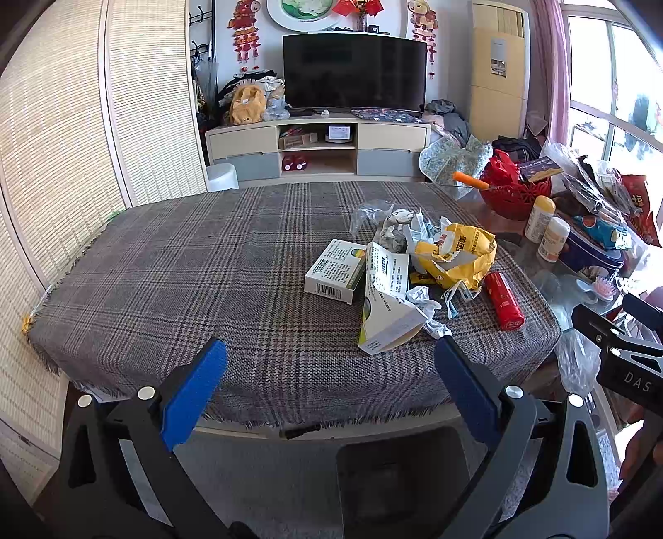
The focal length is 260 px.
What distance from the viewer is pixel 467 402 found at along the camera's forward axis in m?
0.07

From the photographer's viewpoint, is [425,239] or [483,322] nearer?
[483,322]

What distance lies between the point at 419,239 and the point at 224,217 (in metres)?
0.40

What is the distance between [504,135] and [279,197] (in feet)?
5.93

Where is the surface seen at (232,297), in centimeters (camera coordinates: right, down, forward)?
(-13.4, 4.0, 32.3)

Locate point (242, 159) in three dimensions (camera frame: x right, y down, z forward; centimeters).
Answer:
(-59.4, -71.0, 150.9)

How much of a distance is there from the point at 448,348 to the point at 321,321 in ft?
0.69

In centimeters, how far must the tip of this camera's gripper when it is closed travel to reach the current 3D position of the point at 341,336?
15.5

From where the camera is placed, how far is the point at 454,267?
0.29m

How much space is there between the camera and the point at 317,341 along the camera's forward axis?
0.894ft

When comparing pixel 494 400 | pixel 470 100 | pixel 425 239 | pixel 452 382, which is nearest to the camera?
pixel 494 400

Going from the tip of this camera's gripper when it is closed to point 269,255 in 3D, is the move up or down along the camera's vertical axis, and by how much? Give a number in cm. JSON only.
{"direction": "up", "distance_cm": 5.4}

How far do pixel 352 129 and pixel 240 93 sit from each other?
792 millimetres

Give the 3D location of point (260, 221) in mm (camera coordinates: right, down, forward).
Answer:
(-143, -92, 488)

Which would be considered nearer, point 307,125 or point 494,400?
point 494,400

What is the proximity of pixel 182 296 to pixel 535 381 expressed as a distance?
866 mm

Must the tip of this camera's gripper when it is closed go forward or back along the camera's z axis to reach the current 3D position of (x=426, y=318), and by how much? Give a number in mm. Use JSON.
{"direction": "forward", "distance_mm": 96}

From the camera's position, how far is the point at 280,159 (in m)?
1.58

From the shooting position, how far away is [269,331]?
0.28 m

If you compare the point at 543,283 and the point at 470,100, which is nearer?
the point at 543,283

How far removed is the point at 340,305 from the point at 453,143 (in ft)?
5.79

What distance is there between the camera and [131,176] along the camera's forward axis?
0.72 meters

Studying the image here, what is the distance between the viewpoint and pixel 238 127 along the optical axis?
4.491 feet

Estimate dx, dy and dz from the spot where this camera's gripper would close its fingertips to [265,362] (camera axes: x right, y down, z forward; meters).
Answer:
(-0.070, 0.065, 0.118)

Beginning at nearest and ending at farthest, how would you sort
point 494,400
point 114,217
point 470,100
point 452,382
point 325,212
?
1. point 494,400
2. point 452,382
3. point 325,212
4. point 114,217
5. point 470,100

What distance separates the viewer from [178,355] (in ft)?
0.81

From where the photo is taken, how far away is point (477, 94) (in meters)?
1.36
